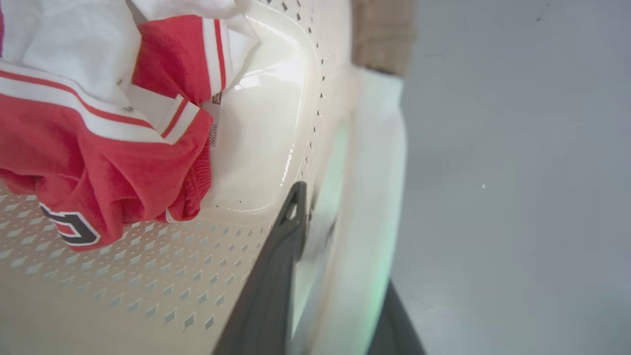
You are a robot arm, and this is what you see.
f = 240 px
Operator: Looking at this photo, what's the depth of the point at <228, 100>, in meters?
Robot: Roughly 0.209 meters.
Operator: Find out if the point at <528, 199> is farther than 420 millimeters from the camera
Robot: no
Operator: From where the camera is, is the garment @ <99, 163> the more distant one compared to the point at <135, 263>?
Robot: no
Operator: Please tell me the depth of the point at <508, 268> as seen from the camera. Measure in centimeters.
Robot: That's 24.1 centimeters.
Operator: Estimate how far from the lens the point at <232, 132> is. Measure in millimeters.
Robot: The camera is 215 millimeters from the point at <232, 132>.
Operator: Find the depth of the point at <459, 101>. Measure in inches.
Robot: About 7.6 inches from the camera.
